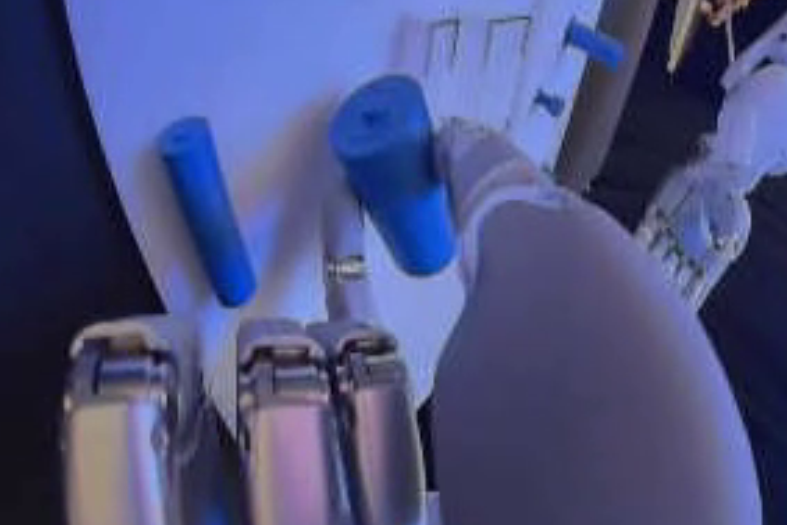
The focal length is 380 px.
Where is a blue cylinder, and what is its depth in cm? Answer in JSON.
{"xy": [187, 145], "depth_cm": 8.0}
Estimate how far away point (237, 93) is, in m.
0.10
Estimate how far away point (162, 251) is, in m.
0.10
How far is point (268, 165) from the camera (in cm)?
11.8
